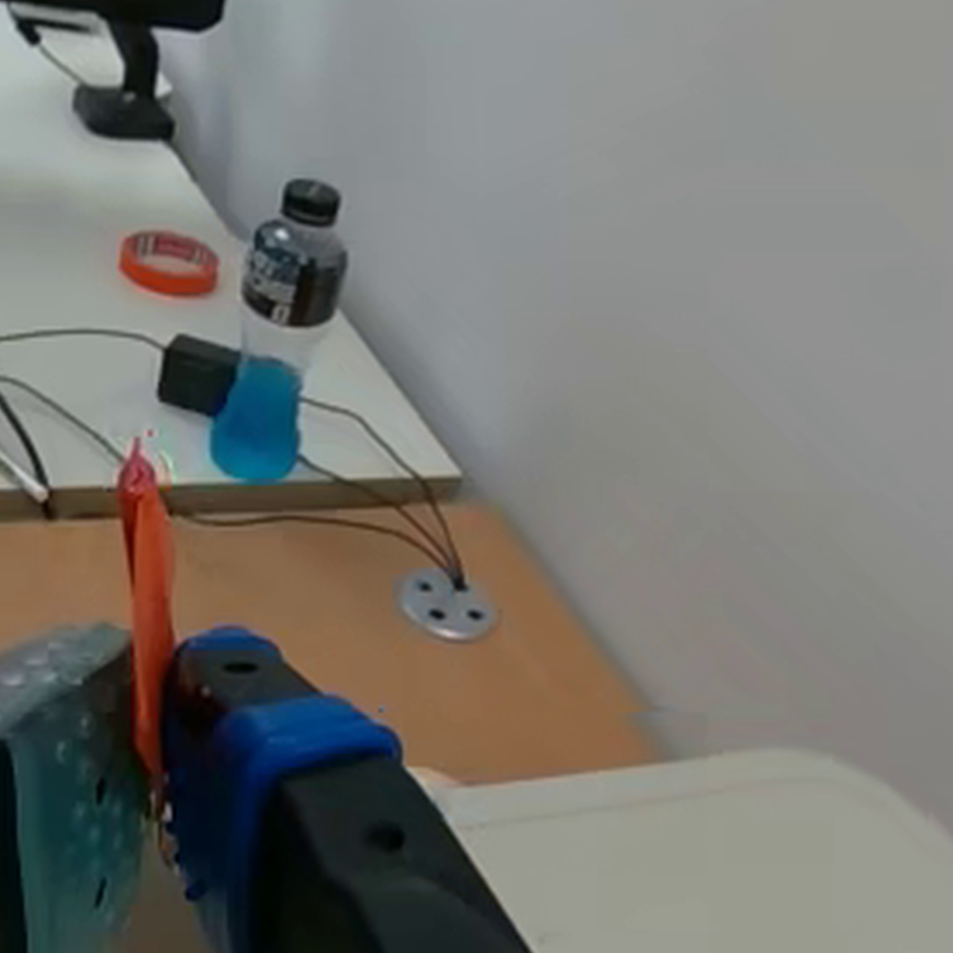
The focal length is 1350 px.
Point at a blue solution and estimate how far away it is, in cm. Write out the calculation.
Location: (256, 424)
Opposite edges: (252, 480), (259, 356)
Size in the image = √((259 - 252)² + (480 - 356)²) = 124 px
Physical size ≈ 9.0 cm
Depth = focal length · physical size / size in the image = 1350 · 9.0 / 124 = 98.0 cm
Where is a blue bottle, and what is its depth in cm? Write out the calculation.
Location: (294, 270)
Opposite edges: (244, 480), (318, 183)
Size in the image = √((318 - 244)² + (480 - 183)²) = 306 px
Physical size ≈ 22.1 cm
Depth = focal length · physical size / size in the image = 1350 · 22.1 / 306 = 97.5 cm
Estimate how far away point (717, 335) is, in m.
0.83
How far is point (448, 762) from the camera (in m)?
0.84
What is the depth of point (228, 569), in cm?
93.1
